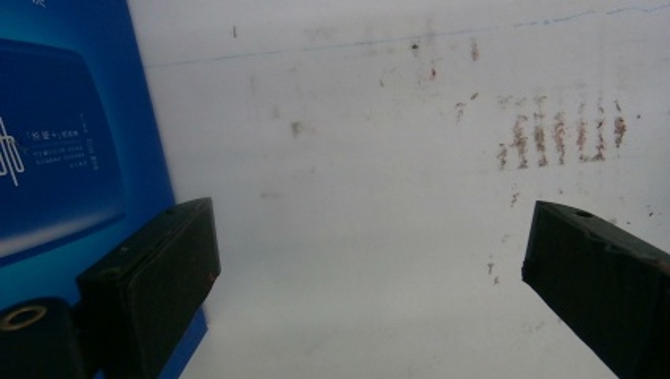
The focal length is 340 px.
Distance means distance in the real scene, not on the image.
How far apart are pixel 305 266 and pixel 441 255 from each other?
83 mm

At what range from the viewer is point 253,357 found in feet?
0.735

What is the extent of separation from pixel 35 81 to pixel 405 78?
15.7cm

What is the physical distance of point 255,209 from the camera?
7.90 inches

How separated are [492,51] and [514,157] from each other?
60mm

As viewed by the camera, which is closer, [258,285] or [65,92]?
[65,92]

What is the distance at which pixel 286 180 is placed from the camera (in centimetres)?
19.7

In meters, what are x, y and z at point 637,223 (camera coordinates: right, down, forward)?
(0.183, 0.020, 0.204)

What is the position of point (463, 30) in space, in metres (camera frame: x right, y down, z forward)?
(0.069, -0.084, 0.179)

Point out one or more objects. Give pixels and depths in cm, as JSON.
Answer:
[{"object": "box wall", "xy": [71, 149], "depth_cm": 12.2}]

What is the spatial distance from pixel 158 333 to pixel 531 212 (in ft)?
0.670

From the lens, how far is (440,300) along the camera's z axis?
0.706ft

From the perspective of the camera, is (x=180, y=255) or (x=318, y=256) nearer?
(x=180, y=255)

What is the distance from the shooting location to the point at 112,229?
0.140 meters

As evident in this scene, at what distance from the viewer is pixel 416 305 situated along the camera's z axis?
8.50 inches

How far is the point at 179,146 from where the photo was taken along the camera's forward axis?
0.192 metres

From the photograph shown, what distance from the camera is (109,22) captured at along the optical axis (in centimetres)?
15.6

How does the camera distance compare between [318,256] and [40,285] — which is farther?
[318,256]
